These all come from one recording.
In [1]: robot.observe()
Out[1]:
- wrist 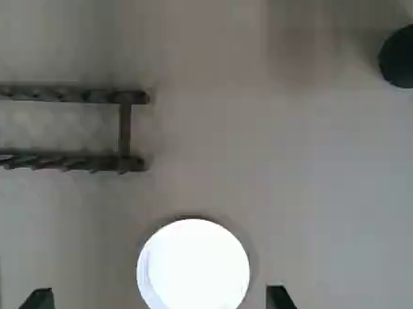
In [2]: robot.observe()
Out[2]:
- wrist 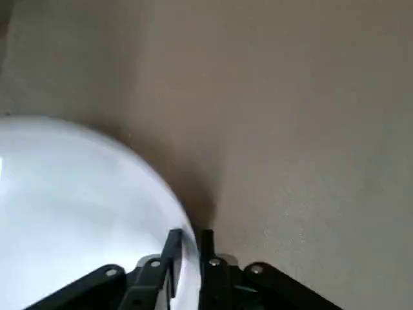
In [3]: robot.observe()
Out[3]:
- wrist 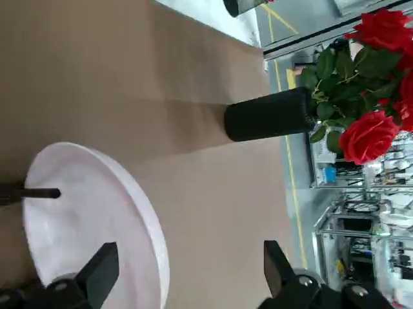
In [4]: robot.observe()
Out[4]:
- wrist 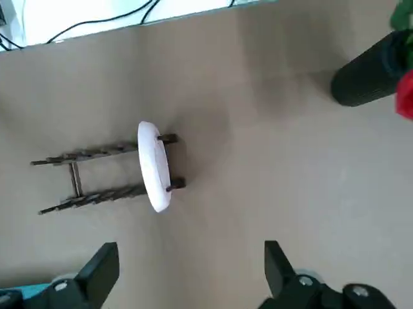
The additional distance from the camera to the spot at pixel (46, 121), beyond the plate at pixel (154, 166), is 19 cm.
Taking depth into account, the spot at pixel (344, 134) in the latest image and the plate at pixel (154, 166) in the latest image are 44 cm apart.
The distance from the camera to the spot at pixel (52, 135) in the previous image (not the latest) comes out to 30 cm.
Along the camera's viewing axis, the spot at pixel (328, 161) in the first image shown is 60 cm out.
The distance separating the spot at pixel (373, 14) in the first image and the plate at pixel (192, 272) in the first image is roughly 50 cm.
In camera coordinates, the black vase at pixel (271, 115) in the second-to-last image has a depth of 52 cm.
